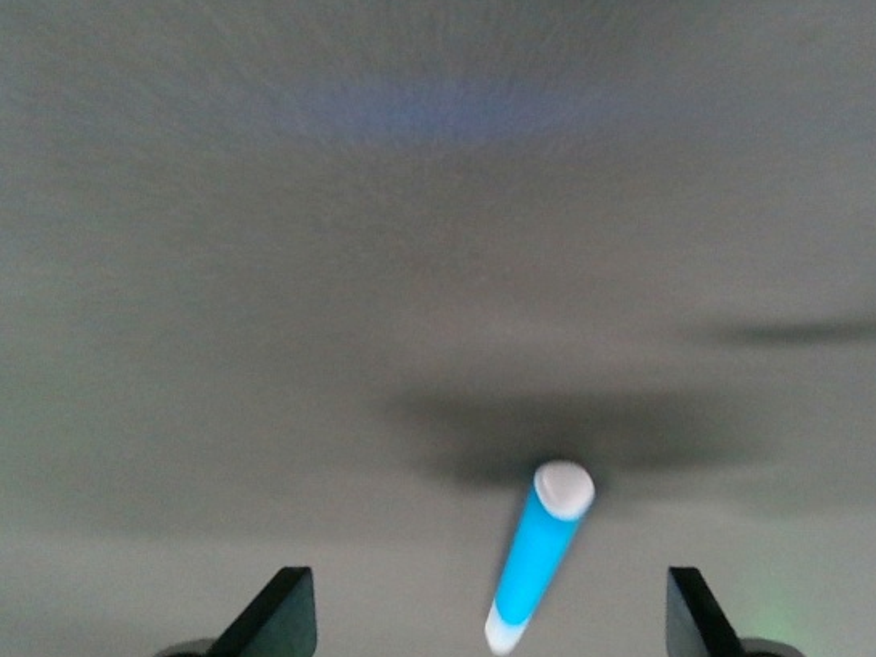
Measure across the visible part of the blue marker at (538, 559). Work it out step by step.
True span ≈ 1.5 cm
Endpoints: (509, 550), (558, 566)
Span in pixels = √((558 − 509)² + (566 − 550)²) = 52 px
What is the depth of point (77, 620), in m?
0.31
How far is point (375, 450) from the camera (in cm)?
16.0
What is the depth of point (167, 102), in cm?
9.1
